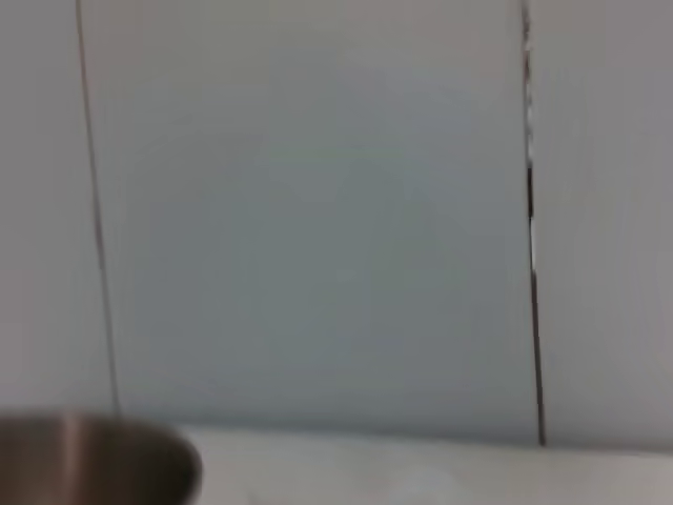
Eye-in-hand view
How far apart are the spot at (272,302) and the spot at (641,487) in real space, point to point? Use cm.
It comes to 31.4 cm.
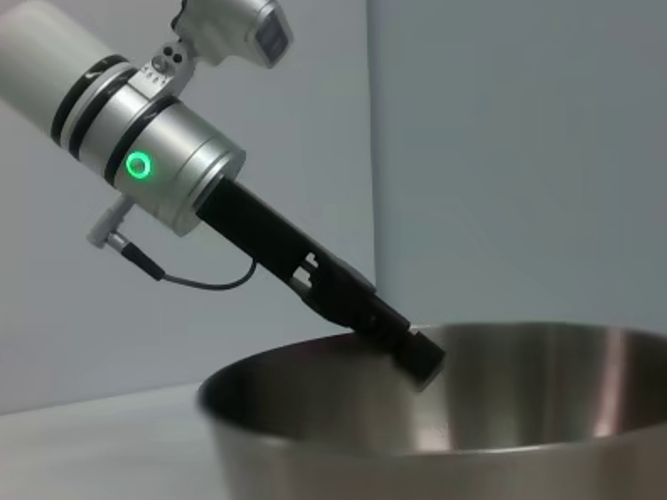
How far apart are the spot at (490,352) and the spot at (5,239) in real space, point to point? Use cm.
It comes to 46.8 cm.
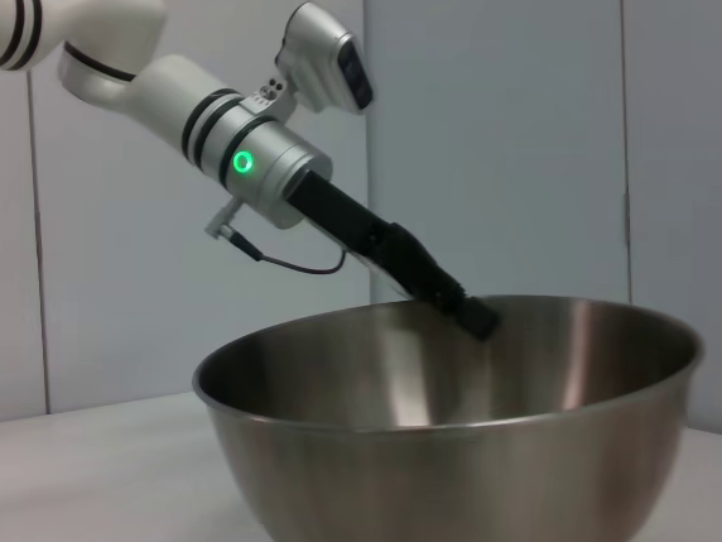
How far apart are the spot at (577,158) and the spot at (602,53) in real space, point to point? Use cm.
It comes to 9.8 cm.
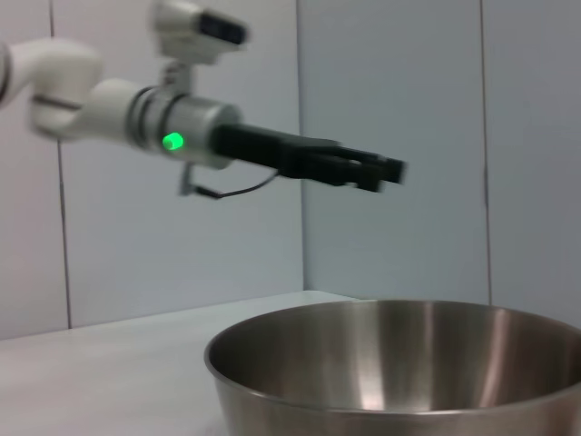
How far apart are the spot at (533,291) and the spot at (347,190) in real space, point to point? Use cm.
It comes to 35.8 cm.
